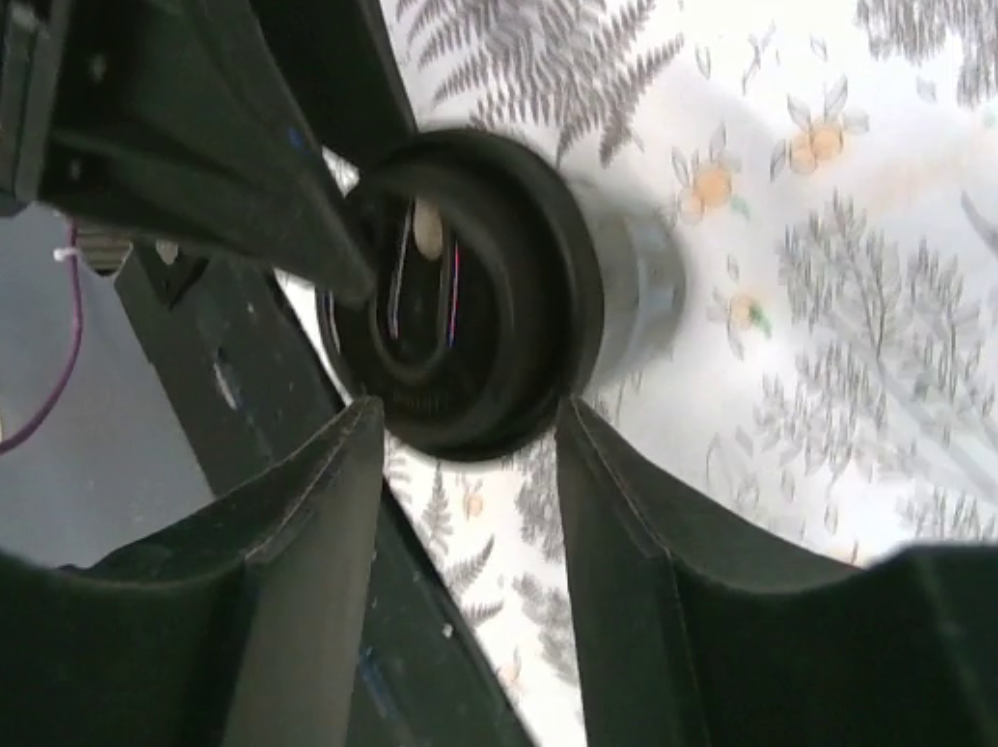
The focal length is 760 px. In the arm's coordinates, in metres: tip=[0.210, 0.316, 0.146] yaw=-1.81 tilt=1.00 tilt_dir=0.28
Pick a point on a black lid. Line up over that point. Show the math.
Black lid: at (477, 332)
Where the gripper would land: (715, 356)
Gap right in the picture ≈ -0.016 m
Gap up in the picture ≈ 0.014 m
Picture right, in the arm's axes = (cos(yaw), sin(yaw)) = (cos(-1.81), sin(-1.81)) = (-0.237, -0.972)
Picture up, in the arm's axes = (-sin(yaw), cos(yaw)) = (0.972, -0.237)
Move = gap right × picture right + gap up × picture up = -0.016 × (-0.237, -0.972) + 0.014 × (0.972, -0.237) = (0.017, 0.012) m
New position = tip + move = (0.210, 0.316) + (0.017, 0.012) = (0.227, 0.328) m
Length of the move = √(0.017² + 0.012²) = 0.021 m
Lined up already (within 0.02 m)? 0.021 ≥ 0.02, so no
